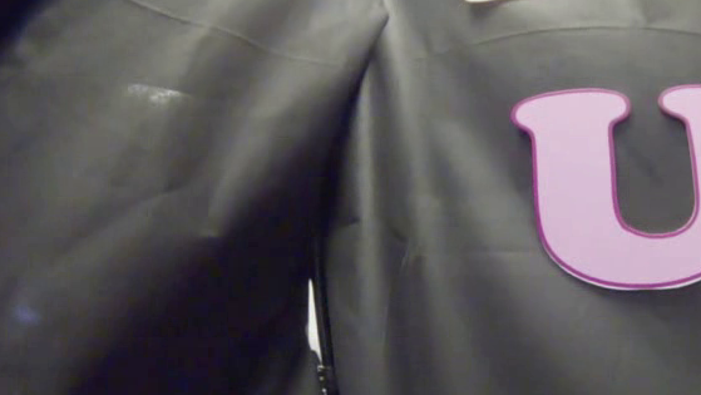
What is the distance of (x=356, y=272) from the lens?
43.4 centimetres

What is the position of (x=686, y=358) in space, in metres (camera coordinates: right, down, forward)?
(0.366, 0.196, 0.307)

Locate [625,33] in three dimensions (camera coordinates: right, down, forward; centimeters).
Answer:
(34.0, -30.5, 46.3)

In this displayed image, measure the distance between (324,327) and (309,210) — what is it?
14.6 centimetres

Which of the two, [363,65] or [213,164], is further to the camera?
[363,65]

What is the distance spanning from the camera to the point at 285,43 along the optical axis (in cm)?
45.3

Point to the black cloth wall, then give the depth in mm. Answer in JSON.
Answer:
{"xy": [504, 363], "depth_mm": 421}

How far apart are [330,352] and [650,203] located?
421 millimetres

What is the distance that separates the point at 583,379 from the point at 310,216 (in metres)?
0.380

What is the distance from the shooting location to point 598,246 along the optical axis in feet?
1.328

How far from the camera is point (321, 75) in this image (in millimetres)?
476

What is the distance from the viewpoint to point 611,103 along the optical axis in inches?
17.31

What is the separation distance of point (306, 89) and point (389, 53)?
0.210m

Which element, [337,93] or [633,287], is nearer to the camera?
[633,287]

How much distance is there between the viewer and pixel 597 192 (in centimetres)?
42.3

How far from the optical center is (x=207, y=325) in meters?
0.317

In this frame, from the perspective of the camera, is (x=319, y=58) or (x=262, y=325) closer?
(x=262, y=325)

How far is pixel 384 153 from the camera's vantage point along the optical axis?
516 millimetres
